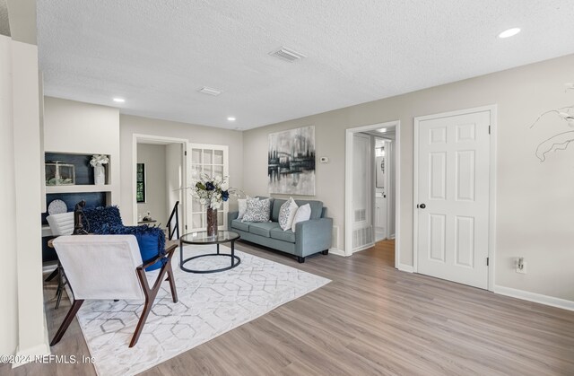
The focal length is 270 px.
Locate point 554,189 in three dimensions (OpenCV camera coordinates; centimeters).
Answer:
(264, 2, 262)

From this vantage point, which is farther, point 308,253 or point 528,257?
point 308,253

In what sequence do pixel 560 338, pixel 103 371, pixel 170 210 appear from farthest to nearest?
1. pixel 170 210
2. pixel 560 338
3. pixel 103 371

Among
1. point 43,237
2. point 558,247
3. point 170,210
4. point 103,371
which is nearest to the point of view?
point 103,371

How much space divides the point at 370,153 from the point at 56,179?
5180 millimetres

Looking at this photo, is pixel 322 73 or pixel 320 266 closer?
pixel 322 73

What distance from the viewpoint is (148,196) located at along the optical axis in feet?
21.6

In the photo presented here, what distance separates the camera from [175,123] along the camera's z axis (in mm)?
5379

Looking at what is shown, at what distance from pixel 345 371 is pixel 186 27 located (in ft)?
9.03

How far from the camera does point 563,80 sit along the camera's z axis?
258 cm

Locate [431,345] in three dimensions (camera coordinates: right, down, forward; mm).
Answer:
(1109, 1209, 2037)

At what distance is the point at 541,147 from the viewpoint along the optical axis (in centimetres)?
269

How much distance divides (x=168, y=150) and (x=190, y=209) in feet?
6.21

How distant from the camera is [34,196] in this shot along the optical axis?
1.86 m

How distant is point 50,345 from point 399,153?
4.13m

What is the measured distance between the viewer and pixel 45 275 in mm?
3584

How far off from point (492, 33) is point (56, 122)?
17.3 ft

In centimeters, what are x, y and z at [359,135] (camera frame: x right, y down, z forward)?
(126, -91, 466)

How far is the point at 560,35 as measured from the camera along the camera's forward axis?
219 cm

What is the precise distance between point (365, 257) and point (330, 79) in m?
2.84

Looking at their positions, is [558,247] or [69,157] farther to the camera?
[69,157]

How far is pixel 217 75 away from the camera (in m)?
3.05

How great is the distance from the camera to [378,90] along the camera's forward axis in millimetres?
3535
